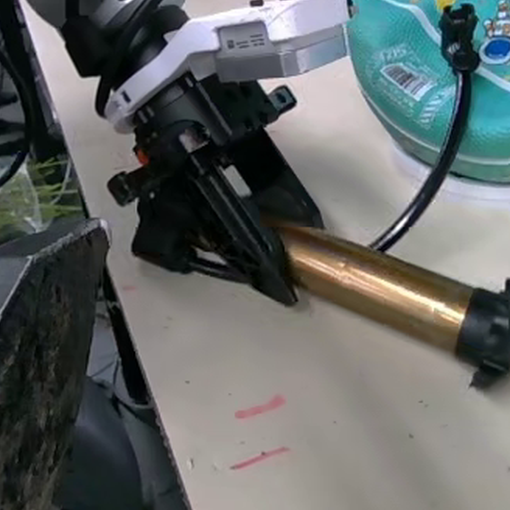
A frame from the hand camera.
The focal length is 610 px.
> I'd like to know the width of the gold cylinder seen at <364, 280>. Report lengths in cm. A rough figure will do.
That'd be about 3 centimetres.
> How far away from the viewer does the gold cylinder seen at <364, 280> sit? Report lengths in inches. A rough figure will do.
It's roughly 10 inches from the lens.
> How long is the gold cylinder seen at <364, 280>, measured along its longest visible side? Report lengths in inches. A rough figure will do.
around 3 inches
